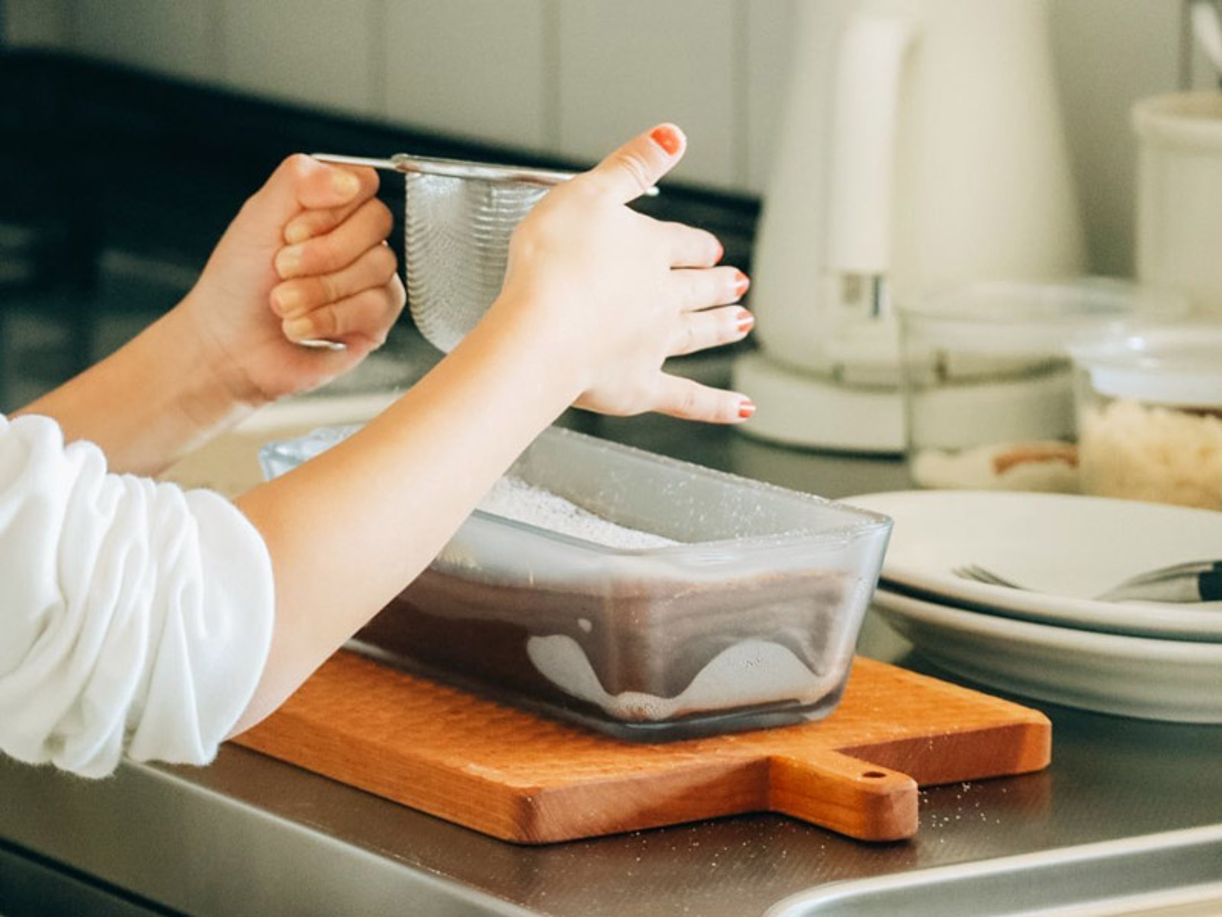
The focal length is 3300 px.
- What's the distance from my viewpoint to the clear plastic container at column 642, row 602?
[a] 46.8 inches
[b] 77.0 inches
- a
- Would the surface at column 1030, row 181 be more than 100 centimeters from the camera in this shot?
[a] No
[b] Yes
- b
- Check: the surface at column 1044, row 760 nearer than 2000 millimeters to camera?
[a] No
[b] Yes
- b
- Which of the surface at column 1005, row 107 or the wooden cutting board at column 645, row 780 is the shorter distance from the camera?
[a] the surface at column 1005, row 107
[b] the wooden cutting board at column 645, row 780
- b
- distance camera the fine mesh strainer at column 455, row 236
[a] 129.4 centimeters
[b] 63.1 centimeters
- a
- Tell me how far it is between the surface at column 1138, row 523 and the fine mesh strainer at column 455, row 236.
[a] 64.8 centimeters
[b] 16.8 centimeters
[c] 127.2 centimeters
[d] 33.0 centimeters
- d
